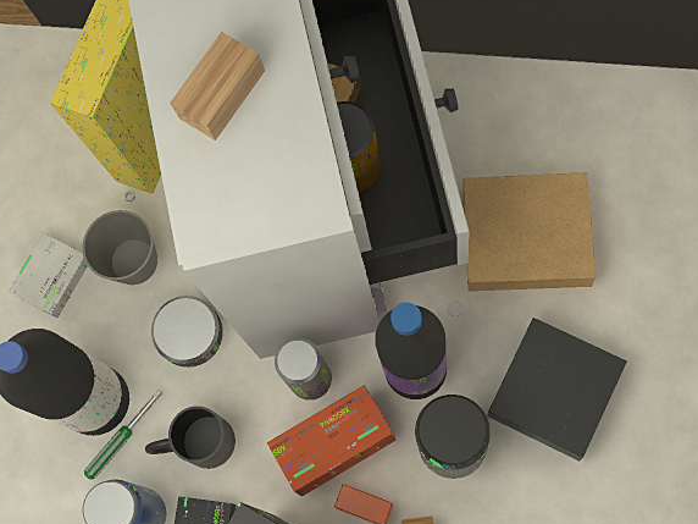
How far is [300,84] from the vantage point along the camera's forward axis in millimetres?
1121

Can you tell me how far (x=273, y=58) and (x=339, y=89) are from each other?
26.2cm

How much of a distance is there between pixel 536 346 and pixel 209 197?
514 millimetres

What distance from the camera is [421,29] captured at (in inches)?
74.62

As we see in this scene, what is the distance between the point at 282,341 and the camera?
4.753 feet

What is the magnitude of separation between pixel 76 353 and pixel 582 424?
0.580 metres

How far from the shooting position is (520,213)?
4.877 feet

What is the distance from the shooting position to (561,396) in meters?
1.430

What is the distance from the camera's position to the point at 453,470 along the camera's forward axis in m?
1.355

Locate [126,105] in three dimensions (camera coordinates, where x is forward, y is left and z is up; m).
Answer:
(1.396, 0.256, 0.180)

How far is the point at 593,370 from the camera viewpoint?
1.435m

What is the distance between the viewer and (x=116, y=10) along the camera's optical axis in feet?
4.412

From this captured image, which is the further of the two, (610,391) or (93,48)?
(610,391)

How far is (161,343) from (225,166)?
446mm

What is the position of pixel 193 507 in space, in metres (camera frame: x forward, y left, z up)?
(1.449, 0.184, -0.290)

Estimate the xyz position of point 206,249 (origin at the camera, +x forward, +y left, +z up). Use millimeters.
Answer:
(1089, 127, 11)

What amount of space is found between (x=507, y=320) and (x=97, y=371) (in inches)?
19.56

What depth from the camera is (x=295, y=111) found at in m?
1.115

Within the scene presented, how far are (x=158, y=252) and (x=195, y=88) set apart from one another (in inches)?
20.00
